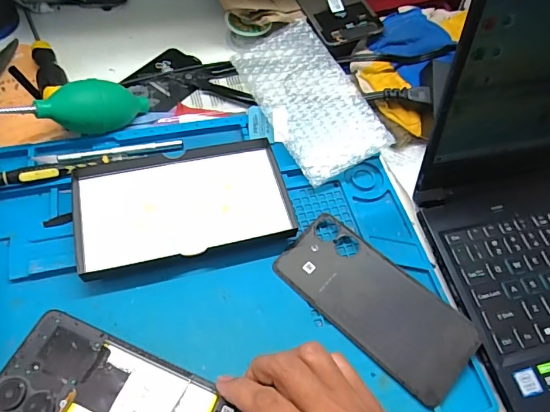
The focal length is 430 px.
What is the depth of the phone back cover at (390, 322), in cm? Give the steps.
Edges: (300, 234), (460, 374)
Real span ≈ 17.5 cm
Span in pixels = √((460 - 300)² + (374 - 234)²) = 213 px
Depth = focal length × real span / span in pixels = 430 × 17.5 / 213 = 35.3 cm
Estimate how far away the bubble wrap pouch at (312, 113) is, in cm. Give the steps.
Edges: (261, 41), (353, 166)
Real span ≈ 15.8 cm
Span in pixels = √((353 - 261)² + (166 - 41)²) = 155 px
Depth = focal length × real span / span in pixels = 430 × 15.8 / 155 = 43.8 cm
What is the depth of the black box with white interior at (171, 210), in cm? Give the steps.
Edges: (73, 226), (283, 181)
Real span ≈ 18.9 cm
Span in pixels = √((283 - 73)² + (226 - 181)²) = 215 px
Depth = focal length × real span / span in pixels = 430 × 18.9 / 215 = 37.8 cm
